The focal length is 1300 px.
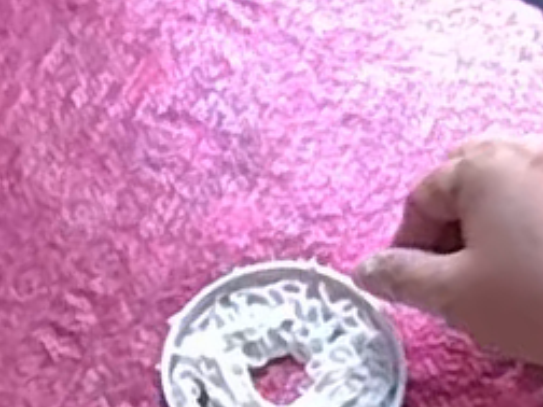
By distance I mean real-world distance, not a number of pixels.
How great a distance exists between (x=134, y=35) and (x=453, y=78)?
0.466 ft

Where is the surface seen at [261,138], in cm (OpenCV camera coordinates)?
(-0.4, -2.7, 54.4)

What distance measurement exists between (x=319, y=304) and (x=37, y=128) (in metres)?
0.147

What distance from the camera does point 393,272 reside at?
1.467 ft

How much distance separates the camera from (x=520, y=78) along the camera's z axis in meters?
0.554

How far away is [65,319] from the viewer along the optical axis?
1.614ft

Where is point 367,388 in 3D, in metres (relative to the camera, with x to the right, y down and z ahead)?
(0.034, 0.066, 0.464)

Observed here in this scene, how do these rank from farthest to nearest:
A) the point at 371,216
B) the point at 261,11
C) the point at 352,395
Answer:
the point at 261,11, the point at 371,216, the point at 352,395

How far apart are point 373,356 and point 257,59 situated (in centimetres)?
16.0

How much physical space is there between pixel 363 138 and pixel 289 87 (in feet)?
0.135

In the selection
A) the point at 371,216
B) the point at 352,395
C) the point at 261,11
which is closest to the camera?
the point at 352,395

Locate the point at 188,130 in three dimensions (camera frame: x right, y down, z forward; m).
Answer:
(-0.035, -0.031, 0.546)

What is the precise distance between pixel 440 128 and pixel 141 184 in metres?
0.127

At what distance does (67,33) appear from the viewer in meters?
0.579

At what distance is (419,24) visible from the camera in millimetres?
577

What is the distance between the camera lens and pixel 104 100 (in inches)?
21.94

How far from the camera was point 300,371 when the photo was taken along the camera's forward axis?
1.554ft

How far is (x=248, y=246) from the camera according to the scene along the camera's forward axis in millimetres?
510

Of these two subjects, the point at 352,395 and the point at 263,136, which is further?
the point at 263,136

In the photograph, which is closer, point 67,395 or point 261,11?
point 67,395

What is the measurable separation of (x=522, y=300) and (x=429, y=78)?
18.2 centimetres

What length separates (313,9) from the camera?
0.586 meters
